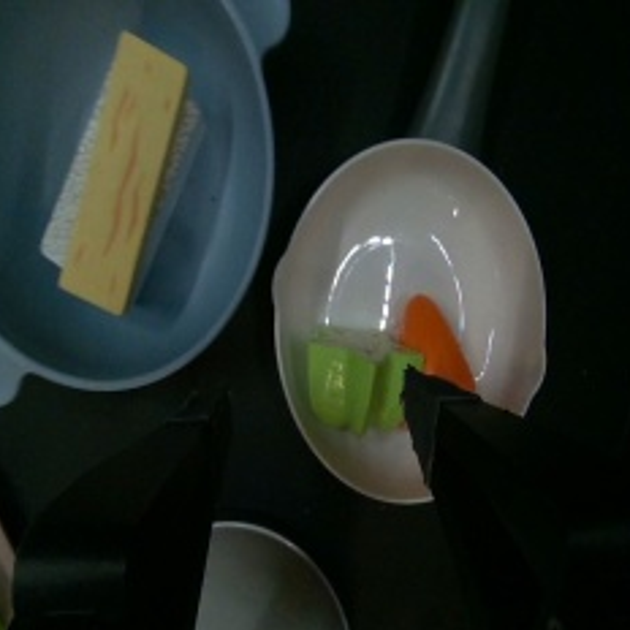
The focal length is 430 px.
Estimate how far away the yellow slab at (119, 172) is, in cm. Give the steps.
Real size ~ 2.5 cm
Endpoints: (91, 165), (159, 183)
Size in pixels = sqrt((159 - 91)**2 + (183 - 165)**2) = 70 px
Distance from the camera = focal length * real size / size in pixels = 430 * 2.5 / 70 = 15.4 cm
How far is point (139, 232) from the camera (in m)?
0.162
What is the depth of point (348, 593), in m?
0.224
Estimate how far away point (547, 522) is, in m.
0.075
